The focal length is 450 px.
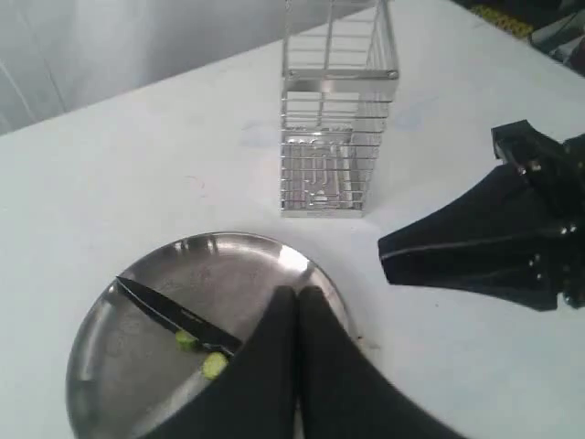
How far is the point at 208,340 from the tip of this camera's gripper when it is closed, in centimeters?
32.9

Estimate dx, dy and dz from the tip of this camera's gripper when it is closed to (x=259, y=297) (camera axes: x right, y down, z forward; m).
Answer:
(-0.035, 0.070, 0.346)

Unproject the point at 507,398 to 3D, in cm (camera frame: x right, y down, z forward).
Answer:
(19.2, 17.7, 40.4)

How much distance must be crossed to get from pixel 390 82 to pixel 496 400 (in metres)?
0.293

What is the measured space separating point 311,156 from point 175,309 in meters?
0.272

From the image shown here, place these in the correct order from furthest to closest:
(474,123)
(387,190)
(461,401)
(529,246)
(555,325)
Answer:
(474,123) → (387,190) → (555,325) → (461,401) → (529,246)

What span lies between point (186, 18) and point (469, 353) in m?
0.619

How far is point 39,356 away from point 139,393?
10.5 cm

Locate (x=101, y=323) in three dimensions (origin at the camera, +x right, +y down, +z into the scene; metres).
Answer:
(-0.184, 0.120, 0.438)

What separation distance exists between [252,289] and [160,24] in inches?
18.19

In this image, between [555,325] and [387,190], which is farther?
[387,190]

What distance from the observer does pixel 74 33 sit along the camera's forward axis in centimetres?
64.7

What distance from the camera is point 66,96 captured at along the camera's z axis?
702mm

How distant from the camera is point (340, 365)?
0.079 meters

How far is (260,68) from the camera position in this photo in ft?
2.449

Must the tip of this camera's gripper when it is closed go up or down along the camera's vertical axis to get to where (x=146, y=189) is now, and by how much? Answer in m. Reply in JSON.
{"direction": "up", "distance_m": 0.044}

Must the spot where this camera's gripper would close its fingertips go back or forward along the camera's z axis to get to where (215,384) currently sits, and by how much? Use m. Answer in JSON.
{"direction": "back", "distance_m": 0.046}

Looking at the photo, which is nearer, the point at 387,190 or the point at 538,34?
the point at 387,190

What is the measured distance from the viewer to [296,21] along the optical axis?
828mm

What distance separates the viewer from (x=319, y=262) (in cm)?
49.9

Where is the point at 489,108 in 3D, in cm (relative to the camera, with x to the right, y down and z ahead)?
(29.6, -13.6, 67.9)

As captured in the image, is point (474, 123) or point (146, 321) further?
point (474, 123)

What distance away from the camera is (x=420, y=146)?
625 mm

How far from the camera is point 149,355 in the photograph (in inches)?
16.66

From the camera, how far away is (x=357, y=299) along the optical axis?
1.540ft

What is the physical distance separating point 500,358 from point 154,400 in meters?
0.319

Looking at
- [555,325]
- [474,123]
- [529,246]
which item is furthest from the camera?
[474,123]
